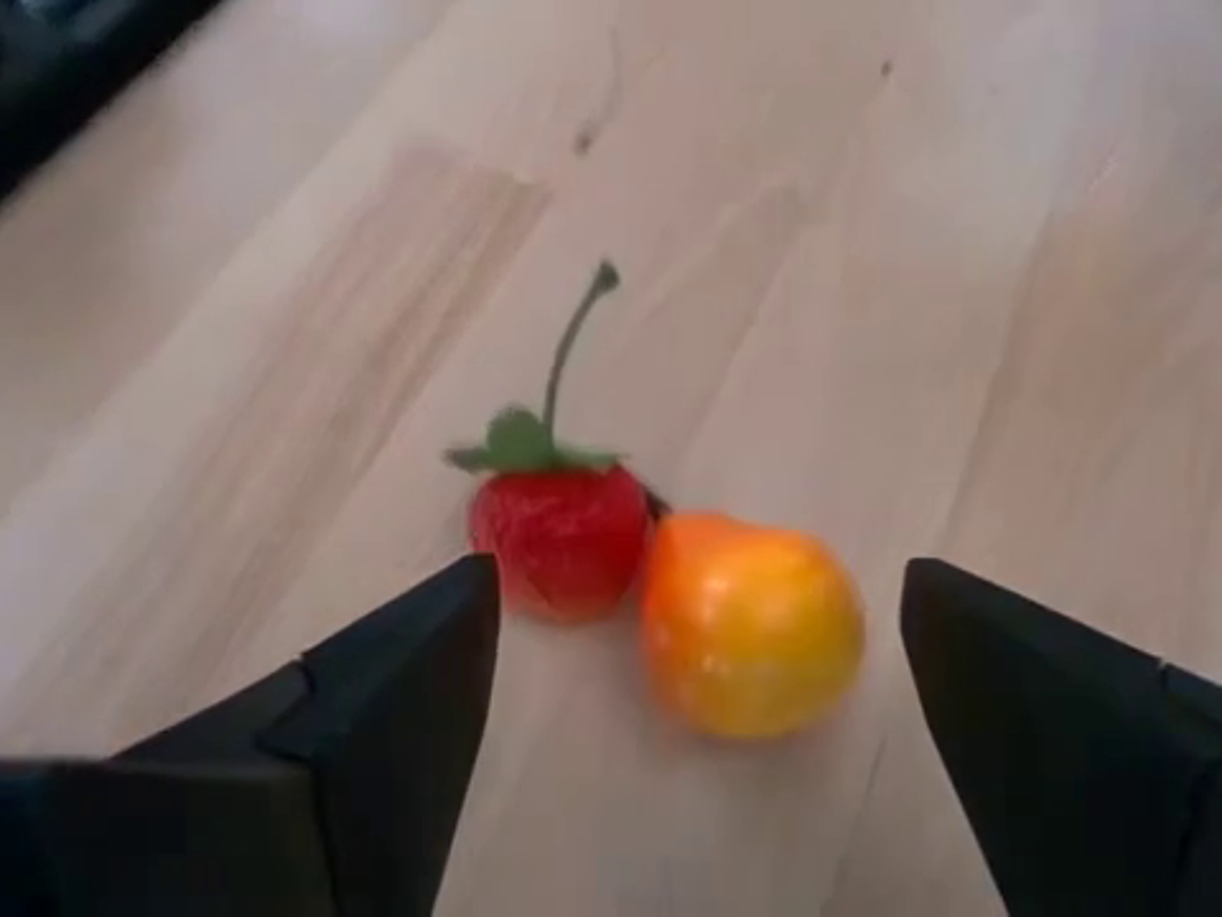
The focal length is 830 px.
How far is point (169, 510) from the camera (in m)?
0.136
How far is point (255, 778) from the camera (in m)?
0.054
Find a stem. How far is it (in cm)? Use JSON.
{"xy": [604, 281], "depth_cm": 16.2}
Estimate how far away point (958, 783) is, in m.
0.093
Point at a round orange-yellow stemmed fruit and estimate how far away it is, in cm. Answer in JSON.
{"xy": [752, 612], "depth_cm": 10.8}
